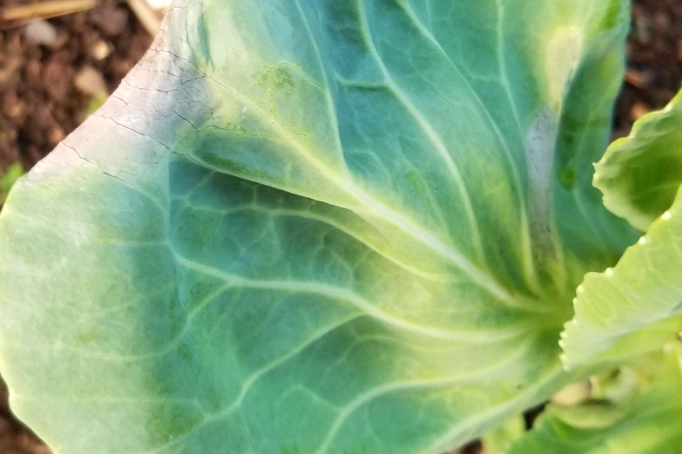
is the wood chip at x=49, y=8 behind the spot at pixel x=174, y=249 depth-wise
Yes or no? Yes
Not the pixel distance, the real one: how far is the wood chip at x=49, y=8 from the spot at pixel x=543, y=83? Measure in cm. 14.6
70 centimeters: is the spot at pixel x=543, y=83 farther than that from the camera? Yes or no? No
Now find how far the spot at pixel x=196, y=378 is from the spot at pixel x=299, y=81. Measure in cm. 6.0
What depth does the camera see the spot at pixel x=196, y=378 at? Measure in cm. 27.2
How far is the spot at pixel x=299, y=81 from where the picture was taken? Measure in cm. 26.0
